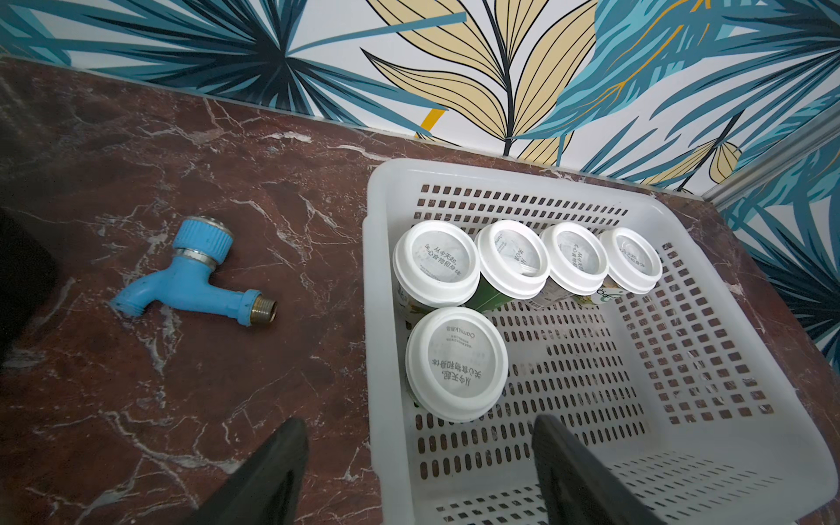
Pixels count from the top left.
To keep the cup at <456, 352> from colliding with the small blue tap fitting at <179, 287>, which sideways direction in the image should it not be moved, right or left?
left
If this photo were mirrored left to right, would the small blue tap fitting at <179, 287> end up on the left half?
no
